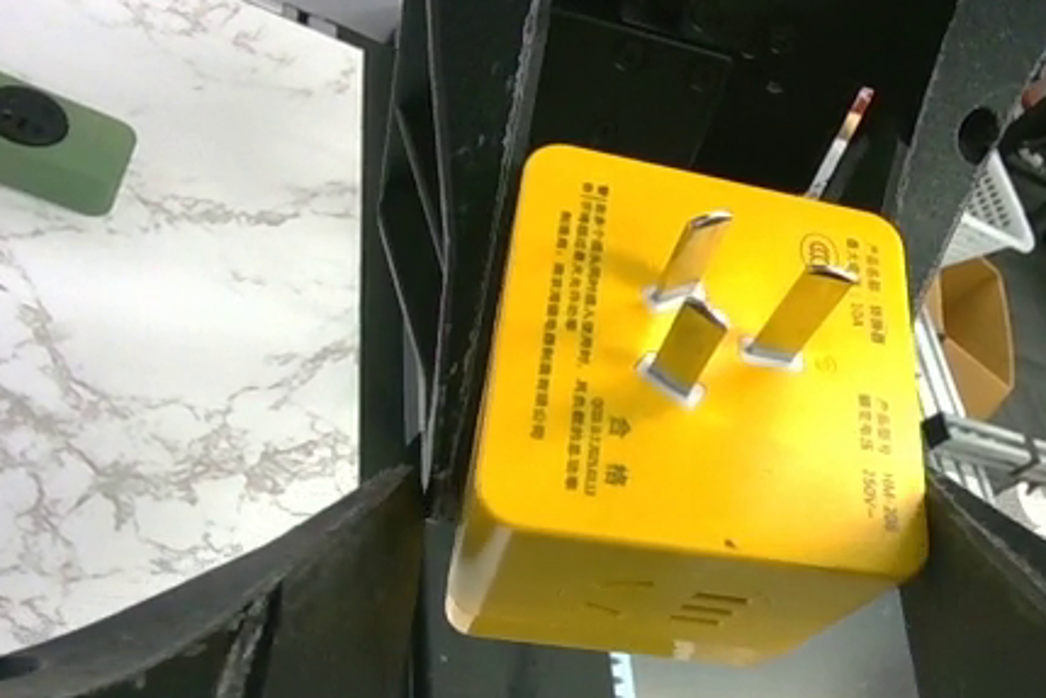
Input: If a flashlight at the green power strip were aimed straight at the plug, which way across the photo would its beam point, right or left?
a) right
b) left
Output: a
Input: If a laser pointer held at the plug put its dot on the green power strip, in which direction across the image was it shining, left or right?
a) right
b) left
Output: b
